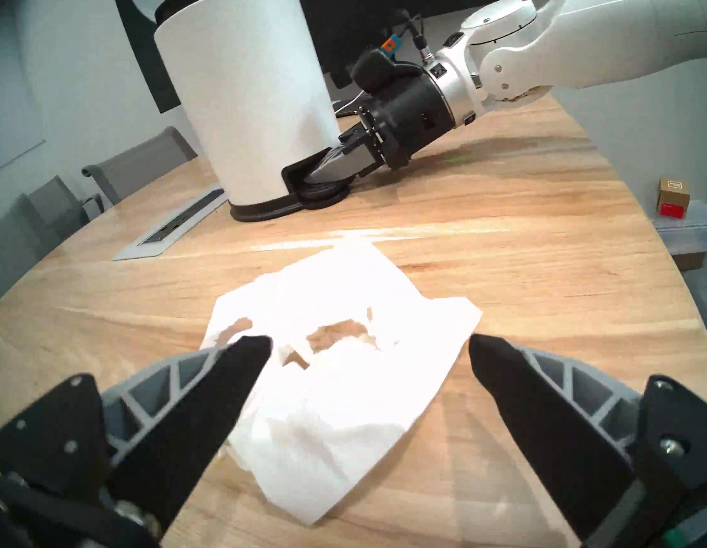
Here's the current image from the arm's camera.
[request] does the white tissue located at [345, 384] sit closer to the lens than the spot at [535, 295] does
[reply] Yes.
[request] In this picture, how far from the camera is the spot at [550, 72]? Use metres.
[reply] Approx. 0.230 m.
[request] Checking: how far is the spot at [534, 165] from my camera right now? Use metres.
[reply] Approx. 0.286 m.
[request] Can you tell how far the spot at [170, 335] is from the camera? Use metres.
[reply] Approx. 0.232 m.
[request] what is distance of the spot at [217, 268] to the camera
Use metres.
[reply] Approx. 0.297 m.
